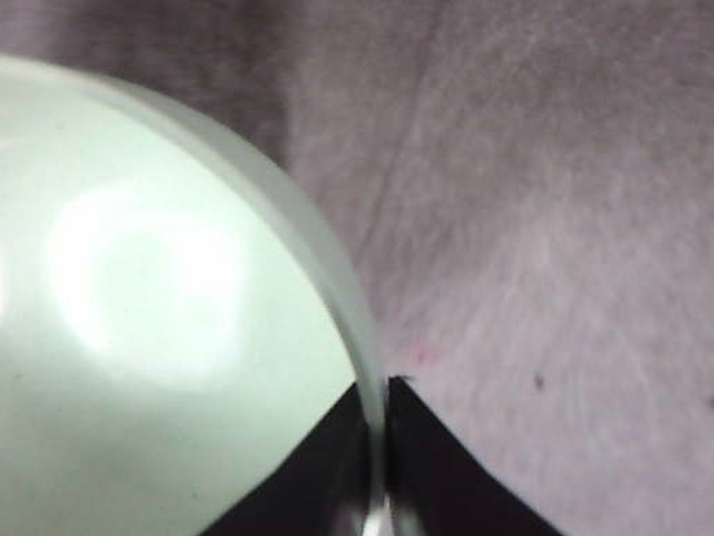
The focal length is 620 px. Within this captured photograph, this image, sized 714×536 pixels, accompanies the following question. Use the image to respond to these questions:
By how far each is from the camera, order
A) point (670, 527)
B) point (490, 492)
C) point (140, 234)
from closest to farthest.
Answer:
point (490, 492)
point (140, 234)
point (670, 527)

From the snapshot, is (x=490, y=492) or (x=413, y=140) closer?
(x=490, y=492)

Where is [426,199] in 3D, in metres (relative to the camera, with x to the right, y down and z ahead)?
(0.020, -0.019, 0.176)

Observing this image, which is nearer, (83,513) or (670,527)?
(83,513)

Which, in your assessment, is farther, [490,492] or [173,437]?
[173,437]

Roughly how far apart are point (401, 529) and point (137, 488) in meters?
0.09

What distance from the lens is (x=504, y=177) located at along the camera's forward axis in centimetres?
17.0

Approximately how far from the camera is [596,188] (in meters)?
0.17

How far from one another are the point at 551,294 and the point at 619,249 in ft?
0.07

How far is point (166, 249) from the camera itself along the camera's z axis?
159 millimetres

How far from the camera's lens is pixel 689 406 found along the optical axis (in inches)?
7.43

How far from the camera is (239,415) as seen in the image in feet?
0.53

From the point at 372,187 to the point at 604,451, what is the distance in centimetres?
11.3

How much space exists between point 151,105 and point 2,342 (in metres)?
0.09

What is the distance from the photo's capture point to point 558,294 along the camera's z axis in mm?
181

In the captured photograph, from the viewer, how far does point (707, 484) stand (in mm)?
198

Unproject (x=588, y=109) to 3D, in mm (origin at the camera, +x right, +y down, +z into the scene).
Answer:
(61, -42, 161)

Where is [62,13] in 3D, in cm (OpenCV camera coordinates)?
(-8.0, -6.9, 17.0)

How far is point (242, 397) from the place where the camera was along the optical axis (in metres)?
0.16

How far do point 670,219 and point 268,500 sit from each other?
0.454 ft

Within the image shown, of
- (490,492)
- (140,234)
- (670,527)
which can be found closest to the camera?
(490,492)

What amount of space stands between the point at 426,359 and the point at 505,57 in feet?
0.30

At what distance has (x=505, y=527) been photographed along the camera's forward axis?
7.4cm
